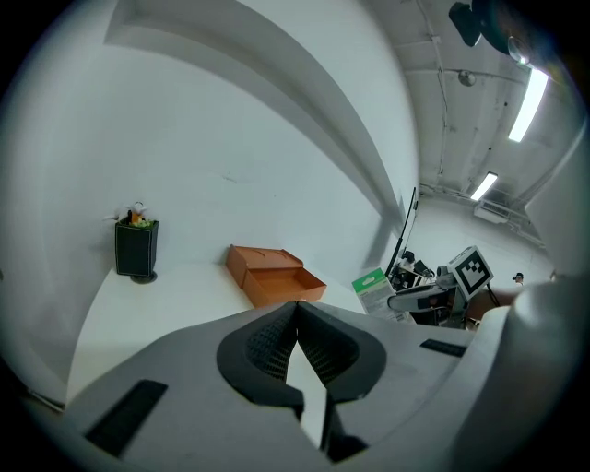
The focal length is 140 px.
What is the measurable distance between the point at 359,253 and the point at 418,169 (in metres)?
2.84

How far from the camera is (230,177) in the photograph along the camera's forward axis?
1.326 ft

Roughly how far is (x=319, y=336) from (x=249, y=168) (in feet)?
1.63

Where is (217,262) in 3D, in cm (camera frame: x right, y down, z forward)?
(-28.3, 9.6, 45.7)

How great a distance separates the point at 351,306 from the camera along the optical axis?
470 mm

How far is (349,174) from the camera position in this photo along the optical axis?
0.84 metres

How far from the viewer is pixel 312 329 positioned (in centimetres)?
8.6

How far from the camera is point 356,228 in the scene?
113.7 centimetres

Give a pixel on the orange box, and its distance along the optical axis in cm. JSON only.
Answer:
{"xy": [274, 274], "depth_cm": 47.5}

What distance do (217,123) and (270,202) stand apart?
327 millimetres

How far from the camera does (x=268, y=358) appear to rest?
68 mm

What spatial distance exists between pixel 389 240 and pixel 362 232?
156.0cm

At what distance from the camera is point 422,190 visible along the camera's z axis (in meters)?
3.51

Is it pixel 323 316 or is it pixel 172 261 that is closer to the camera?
pixel 323 316

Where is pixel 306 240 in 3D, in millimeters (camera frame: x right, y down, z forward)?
(57, 25, 745)

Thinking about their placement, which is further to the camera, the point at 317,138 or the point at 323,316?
the point at 317,138

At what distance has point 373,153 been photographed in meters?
0.71

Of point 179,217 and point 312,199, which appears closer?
point 179,217
